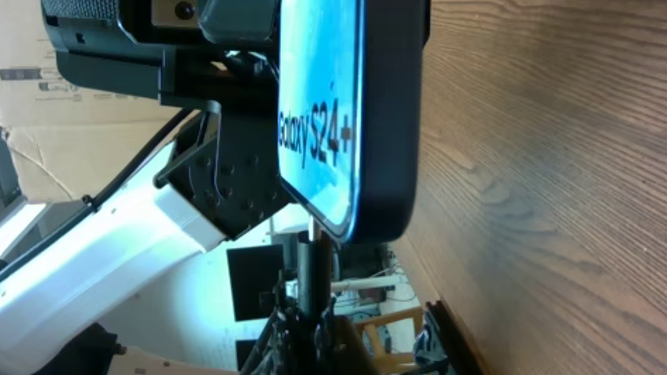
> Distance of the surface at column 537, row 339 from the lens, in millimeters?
Roughly 364 millimeters.
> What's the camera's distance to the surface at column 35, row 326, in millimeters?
Roughly 293 millimeters.
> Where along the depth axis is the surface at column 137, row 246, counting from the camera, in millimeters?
Roughly 271 millimeters.
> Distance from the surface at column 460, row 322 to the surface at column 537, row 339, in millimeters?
Roughly 155 millimeters.
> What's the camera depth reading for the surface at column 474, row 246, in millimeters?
Roughly 464 millimeters.
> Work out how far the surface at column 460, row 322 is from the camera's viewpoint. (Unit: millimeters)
Roughly 515 millimeters.
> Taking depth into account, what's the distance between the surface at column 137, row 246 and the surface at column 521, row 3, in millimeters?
Roughly 319 millimeters.
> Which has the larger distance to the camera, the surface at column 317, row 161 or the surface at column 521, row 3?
The surface at column 521, row 3.
